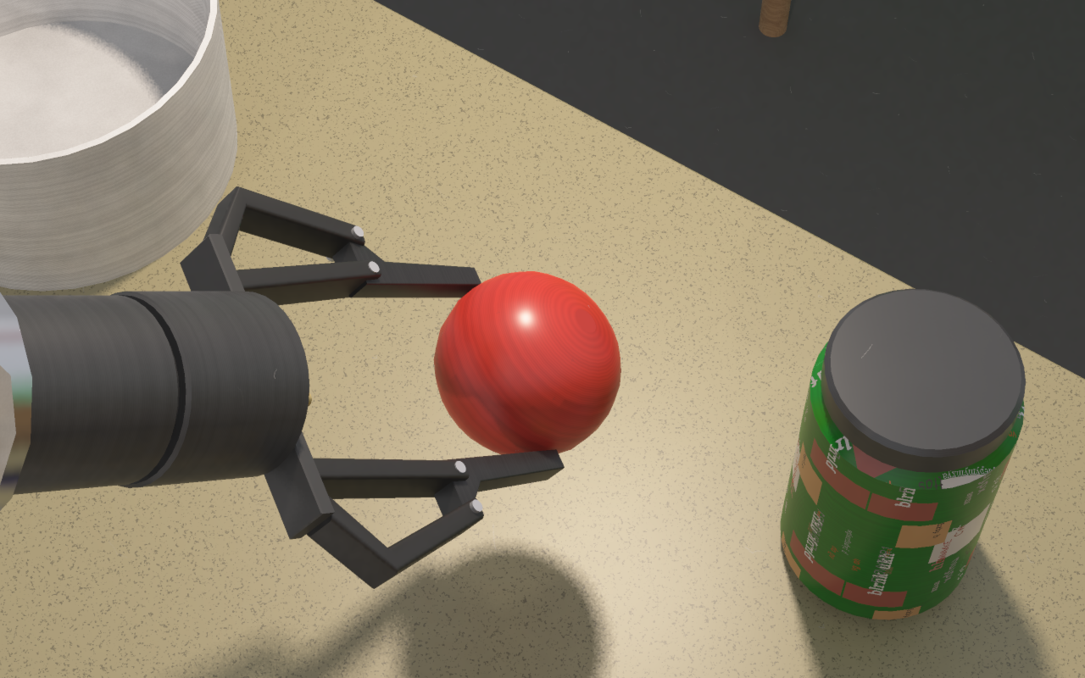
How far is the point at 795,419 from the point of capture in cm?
87.9

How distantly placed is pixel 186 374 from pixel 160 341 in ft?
0.040

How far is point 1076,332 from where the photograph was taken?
5.942 feet

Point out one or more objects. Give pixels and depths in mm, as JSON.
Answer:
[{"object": "jar", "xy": [901, 452], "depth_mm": 717}]

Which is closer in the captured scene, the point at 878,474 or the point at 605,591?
the point at 878,474

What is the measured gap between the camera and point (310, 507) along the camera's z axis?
25.00 inches

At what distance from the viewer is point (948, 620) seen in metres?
0.826

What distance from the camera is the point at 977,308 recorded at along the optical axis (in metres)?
0.749

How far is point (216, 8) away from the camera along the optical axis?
0.883m

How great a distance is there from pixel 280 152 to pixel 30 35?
14.7 cm

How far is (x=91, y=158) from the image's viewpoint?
33.30 inches

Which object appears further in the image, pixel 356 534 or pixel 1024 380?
pixel 1024 380

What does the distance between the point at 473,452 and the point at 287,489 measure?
9.17 inches

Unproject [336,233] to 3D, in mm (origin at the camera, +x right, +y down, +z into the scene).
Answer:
(-73, -38, 714)

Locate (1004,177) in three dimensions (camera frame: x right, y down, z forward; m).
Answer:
(0.439, -0.154, 1.909)

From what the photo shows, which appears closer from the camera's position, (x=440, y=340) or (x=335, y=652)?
(x=440, y=340)

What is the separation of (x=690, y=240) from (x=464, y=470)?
27.6cm

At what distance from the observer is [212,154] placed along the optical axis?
3.006 feet
